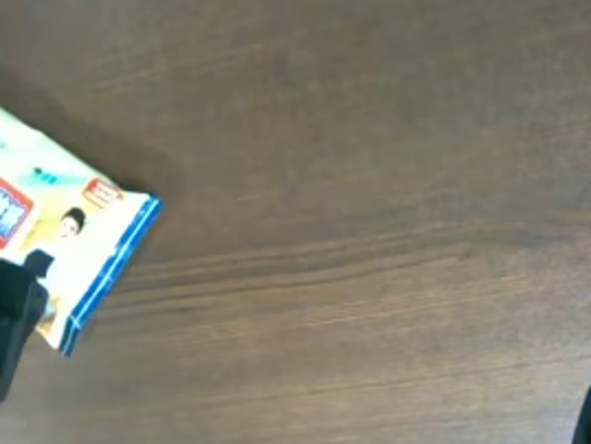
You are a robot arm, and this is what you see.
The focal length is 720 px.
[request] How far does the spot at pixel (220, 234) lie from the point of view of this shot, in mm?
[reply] Roughly 516mm
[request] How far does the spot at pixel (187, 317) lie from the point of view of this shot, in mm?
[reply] Roughly 515mm
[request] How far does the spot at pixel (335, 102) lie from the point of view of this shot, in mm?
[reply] Roughly 511mm
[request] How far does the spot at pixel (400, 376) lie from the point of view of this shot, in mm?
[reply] Roughly 489mm
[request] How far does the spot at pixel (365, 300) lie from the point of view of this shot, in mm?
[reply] Roughly 497mm
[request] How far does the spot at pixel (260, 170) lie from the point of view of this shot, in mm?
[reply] Roughly 515mm
